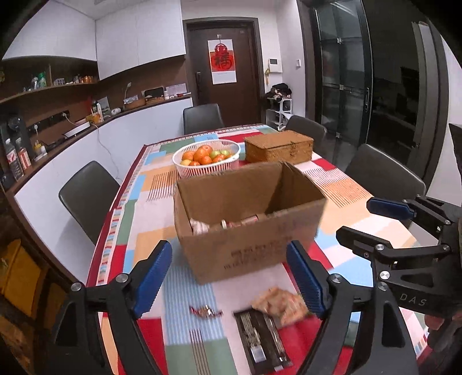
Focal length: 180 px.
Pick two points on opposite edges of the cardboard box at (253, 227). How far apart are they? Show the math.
Real size ≈ 19.9 cm
Opposite edges: (239, 168), (263, 268)
Size in pixels = sqrt((263 - 239)^2 + (268 - 168)^2) = 103 px
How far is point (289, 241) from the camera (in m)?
0.283
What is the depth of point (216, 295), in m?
0.289
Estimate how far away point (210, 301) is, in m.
0.280
